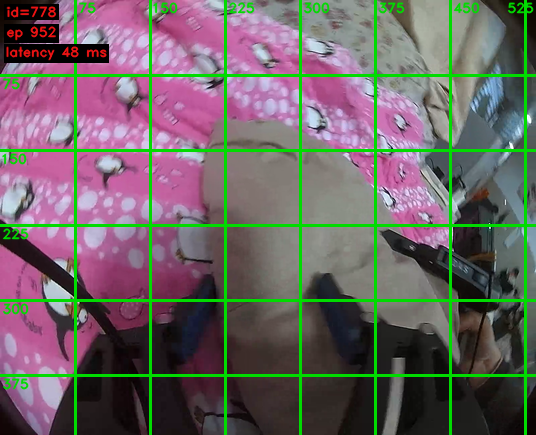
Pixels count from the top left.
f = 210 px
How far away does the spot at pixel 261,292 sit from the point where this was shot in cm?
10.8 centimeters
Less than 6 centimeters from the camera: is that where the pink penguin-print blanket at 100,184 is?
no
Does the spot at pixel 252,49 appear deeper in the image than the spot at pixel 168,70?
yes
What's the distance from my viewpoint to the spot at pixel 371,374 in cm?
4.5 centimeters
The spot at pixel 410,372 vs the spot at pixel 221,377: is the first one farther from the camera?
no
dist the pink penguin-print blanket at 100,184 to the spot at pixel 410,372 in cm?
23.7 centimeters
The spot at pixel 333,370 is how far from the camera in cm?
7.4 centimeters
